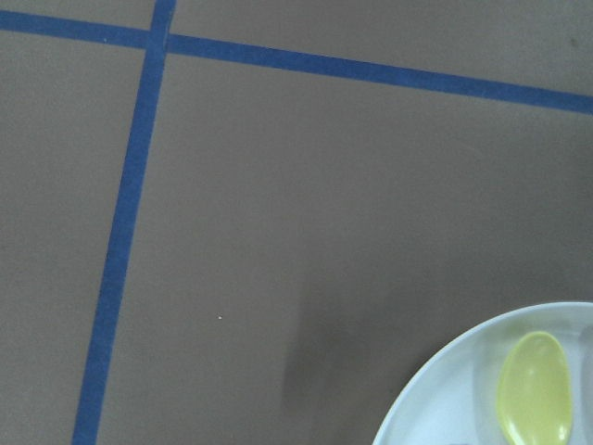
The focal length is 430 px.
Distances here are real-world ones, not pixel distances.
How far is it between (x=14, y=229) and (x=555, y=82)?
0.867ft

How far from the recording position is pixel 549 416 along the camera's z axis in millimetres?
184

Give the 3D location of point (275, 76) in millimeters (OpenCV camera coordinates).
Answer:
(-10, -70, 205)

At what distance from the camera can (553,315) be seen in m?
0.185

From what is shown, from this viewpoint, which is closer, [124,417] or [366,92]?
[124,417]

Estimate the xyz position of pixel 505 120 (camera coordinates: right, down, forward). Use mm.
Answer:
(101, -50, 207)

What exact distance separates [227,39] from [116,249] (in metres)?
0.112

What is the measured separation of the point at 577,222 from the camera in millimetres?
203

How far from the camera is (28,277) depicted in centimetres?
18.9

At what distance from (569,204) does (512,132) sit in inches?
1.71

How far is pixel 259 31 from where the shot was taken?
0.208m

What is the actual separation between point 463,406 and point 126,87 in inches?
8.25

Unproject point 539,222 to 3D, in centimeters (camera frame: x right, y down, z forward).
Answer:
(11.4, -0.1, 20.2)

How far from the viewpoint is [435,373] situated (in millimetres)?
183

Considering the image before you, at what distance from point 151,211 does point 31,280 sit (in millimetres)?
60

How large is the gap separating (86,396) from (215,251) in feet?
0.270

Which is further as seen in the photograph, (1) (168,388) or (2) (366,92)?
(2) (366,92)

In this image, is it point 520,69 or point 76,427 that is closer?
point 76,427

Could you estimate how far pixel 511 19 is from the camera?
0.215 meters

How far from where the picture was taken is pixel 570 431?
0.184m

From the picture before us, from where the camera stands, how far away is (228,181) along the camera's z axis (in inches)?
7.77
